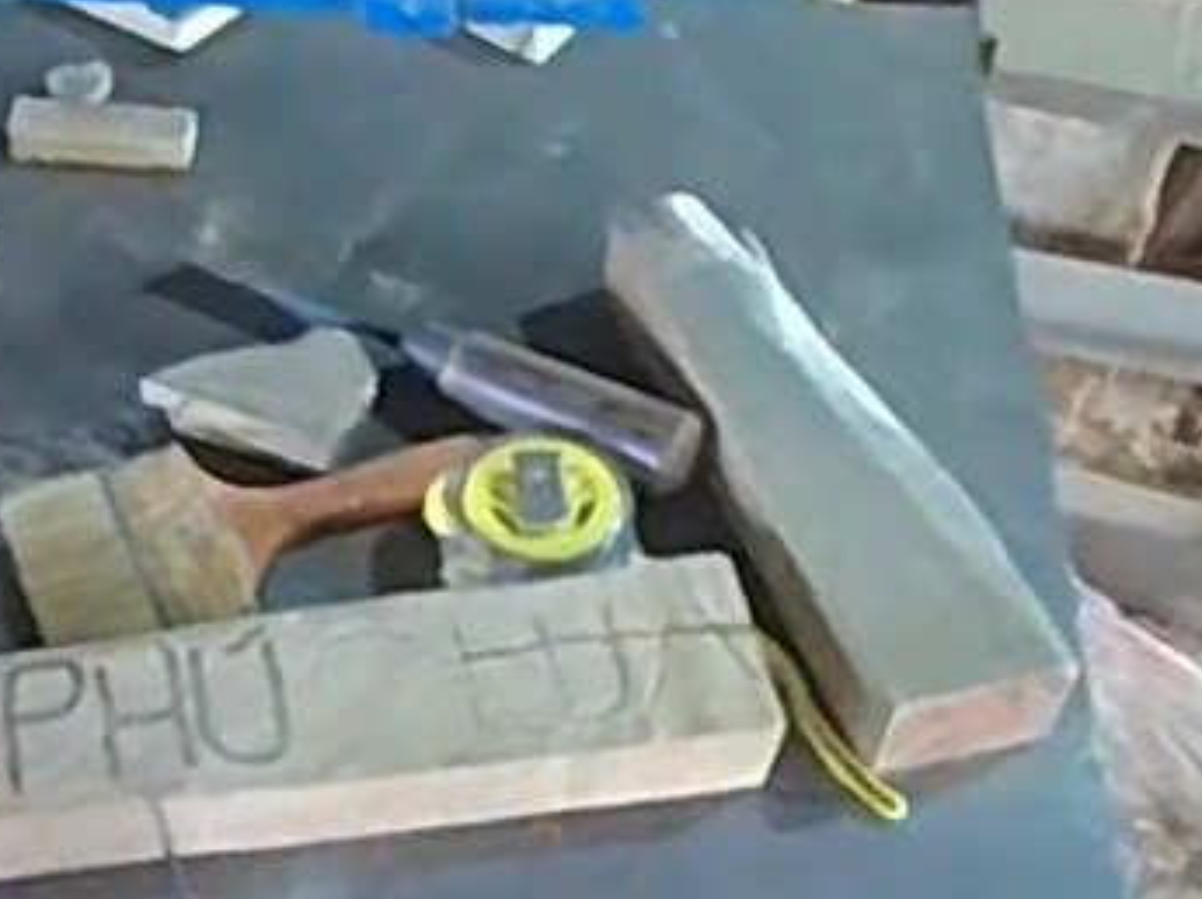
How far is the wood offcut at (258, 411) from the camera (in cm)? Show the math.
Endpoints: (150, 411), (374, 362)
Real span ≈ 8.7 cm
Span in the image = √((374 - 150)² + (411 - 362)²) = 229 px
Focal length ≈ 2050 px
Distance = focal length · real span / span in the image = 2050 · 8.7 / 229 = 77.9 cm
